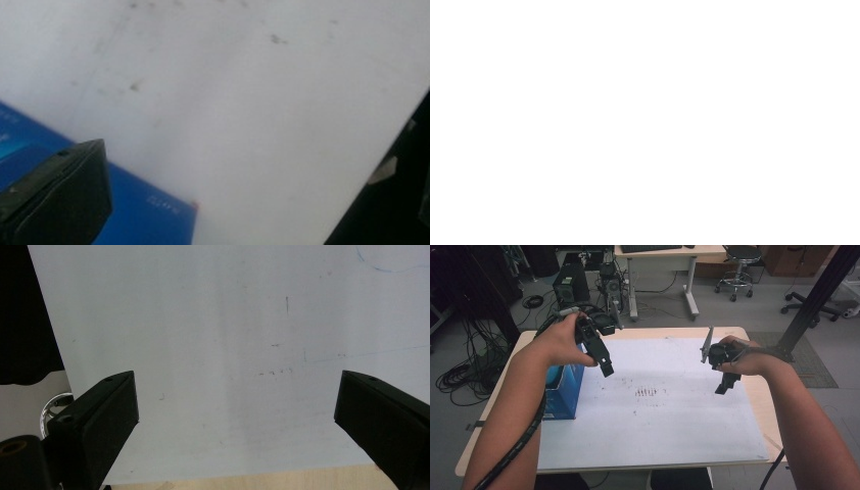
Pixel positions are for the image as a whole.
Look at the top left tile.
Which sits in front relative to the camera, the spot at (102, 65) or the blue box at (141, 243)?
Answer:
the blue box at (141, 243)
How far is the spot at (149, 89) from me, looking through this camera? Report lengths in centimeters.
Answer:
31.8cm
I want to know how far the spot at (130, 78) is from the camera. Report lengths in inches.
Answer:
12.5in
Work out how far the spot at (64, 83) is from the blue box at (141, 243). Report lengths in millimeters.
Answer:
179mm
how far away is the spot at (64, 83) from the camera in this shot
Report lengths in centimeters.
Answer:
31.9cm
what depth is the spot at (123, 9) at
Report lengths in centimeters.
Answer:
30.7cm
